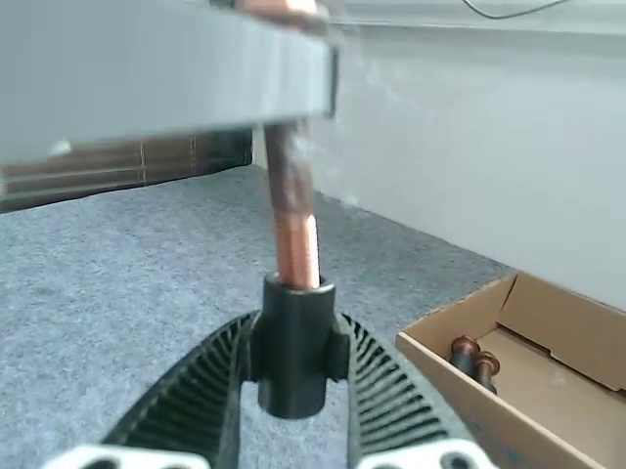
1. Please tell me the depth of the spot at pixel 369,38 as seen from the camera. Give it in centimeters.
I'd estimate 56.6 cm.
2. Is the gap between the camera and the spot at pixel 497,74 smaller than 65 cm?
yes
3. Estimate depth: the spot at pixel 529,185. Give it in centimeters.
Estimated at 46.7 cm.
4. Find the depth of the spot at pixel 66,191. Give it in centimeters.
62.4 cm or so.
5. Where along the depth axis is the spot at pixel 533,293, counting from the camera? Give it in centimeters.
36.2 cm.
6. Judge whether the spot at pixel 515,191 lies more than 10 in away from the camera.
yes
